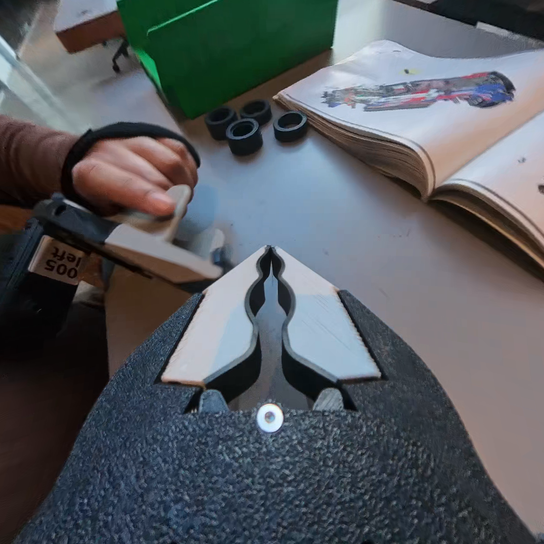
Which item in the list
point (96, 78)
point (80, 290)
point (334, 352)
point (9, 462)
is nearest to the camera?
point (334, 352)

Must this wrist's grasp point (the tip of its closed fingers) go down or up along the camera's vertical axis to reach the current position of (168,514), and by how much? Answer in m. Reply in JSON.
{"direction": "down", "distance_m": 0.055}

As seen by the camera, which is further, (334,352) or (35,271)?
(35,271)

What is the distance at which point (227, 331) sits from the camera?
78 mm

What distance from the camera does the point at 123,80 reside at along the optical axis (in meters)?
0.47

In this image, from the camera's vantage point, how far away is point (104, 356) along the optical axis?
0.679 ft

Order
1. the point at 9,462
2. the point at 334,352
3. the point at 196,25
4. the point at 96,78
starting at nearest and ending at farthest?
the point at 334,352, the point at 9,462, the point at 196,25, the point at 96,78

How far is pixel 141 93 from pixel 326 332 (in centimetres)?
55.8

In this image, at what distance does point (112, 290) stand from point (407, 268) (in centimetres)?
27.6

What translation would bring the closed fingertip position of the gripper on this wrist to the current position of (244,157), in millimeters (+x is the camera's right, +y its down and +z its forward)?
(-34, -131, 135)

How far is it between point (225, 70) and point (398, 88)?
0.23 m

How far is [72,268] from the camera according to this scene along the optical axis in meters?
0.19

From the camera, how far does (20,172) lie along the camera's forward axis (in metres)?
0.20

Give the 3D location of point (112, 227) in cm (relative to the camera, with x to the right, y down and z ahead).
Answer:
(-8.8, -2.4, 12.5)

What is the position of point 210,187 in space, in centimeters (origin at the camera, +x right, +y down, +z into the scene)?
(-7.4, -10.1, 27.4)

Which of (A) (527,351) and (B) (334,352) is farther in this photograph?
(A) (527,351)

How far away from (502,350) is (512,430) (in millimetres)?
46

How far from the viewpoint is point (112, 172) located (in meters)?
0.14

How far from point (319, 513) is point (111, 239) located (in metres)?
0.14

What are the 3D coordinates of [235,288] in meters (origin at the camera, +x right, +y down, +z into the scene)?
(-0.016, 0.007, 0.099)

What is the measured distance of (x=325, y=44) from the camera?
0.36 metres

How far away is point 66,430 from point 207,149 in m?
0.32

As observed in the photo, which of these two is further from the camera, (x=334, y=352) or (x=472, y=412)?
(x=472, y=412)

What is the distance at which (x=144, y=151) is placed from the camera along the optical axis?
16.6 centimetres

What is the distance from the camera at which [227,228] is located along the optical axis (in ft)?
0.79

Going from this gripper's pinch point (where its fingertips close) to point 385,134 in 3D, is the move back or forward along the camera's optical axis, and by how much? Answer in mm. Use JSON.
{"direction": "forward", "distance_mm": 56}

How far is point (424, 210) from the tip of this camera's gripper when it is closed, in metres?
0.16
